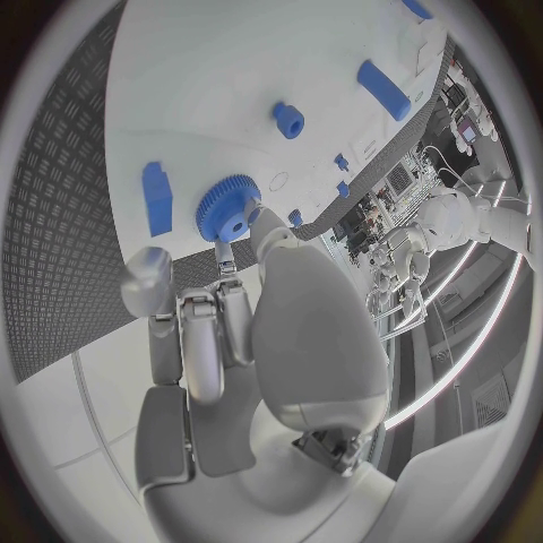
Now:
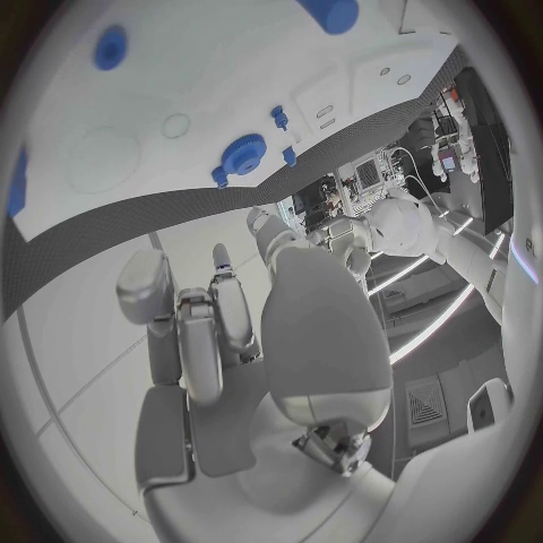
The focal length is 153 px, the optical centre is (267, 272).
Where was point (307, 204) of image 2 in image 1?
[347, 228]
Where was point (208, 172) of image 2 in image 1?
[284, 217]
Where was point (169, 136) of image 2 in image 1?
[269, 190]
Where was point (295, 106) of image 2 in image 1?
[351, 150]
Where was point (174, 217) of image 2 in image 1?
[247, 262]
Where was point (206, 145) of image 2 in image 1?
[289, 194]
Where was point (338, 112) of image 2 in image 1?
[378, 142]
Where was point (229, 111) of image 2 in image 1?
[310, 165]
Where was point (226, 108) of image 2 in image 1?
[309, 163]
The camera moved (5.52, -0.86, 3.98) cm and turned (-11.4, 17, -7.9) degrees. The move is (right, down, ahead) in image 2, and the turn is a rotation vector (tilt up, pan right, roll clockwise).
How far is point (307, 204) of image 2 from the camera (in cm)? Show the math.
Same point in image 1: (347, 228)
Lens distortion: too large to triangulate
Estimated depth ~ 177.7 cm
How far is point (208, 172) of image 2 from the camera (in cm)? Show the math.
Same point in image 1: (284, 217)
Lens distortion: too large to triangulate
Estimated depth ~ 19.5 cm
